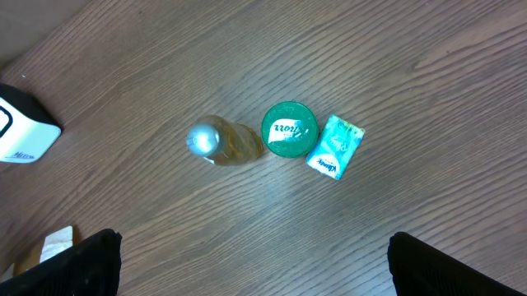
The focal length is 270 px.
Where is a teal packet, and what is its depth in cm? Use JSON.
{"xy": [330, 155], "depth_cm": 34.7}
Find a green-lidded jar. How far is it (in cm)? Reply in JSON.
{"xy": [290, 127], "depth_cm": 29.7}
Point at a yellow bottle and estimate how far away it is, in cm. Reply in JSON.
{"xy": [222, 141], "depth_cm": 24.0}
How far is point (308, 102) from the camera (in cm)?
38.1
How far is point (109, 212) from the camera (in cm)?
43.9
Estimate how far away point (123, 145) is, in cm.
43.6
